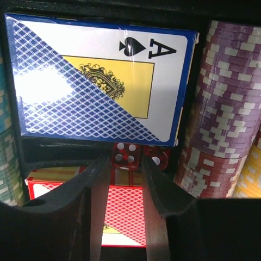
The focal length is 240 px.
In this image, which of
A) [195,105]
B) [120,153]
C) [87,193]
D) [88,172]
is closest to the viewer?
[87,193]

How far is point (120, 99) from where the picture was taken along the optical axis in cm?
12.8

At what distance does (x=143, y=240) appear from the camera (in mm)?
185

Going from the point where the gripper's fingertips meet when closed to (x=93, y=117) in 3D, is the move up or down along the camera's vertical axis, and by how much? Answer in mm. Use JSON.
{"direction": "up", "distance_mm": 25}

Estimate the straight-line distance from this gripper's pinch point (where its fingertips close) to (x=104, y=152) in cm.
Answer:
2.1

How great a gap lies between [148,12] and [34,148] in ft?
0.355

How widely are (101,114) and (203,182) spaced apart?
72 millimetres

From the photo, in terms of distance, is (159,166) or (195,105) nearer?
(195,105)

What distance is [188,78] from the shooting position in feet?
0.424

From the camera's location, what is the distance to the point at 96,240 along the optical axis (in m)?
0.105

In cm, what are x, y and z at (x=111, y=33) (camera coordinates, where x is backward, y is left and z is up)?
(-11.1, 0.9, 4.6)

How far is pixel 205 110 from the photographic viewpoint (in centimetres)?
12.4

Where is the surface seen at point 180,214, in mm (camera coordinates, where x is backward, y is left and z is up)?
(-41, -9, -15)

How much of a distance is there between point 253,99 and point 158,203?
0.075m

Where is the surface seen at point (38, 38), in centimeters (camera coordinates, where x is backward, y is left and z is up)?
(-11.2, 4.4, 4.4)

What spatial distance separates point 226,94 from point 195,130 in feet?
0.090

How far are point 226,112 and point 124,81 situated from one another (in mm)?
54

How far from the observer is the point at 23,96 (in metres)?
0.126

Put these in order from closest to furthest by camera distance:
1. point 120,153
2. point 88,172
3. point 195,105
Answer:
point 88,172, point 195,105, point 120,153

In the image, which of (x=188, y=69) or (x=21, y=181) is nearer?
(x=188, y=69)

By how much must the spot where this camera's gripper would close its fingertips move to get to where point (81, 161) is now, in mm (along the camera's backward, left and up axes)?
(-16, 31, -3)

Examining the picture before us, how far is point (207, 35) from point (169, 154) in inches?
2.92

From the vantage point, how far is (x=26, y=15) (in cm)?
10.8

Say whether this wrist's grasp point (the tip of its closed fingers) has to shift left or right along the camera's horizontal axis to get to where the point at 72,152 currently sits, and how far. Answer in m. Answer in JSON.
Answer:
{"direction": "left", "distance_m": 0.036}

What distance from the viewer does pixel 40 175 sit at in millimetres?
158

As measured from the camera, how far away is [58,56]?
0.382 ft

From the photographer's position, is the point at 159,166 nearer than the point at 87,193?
No
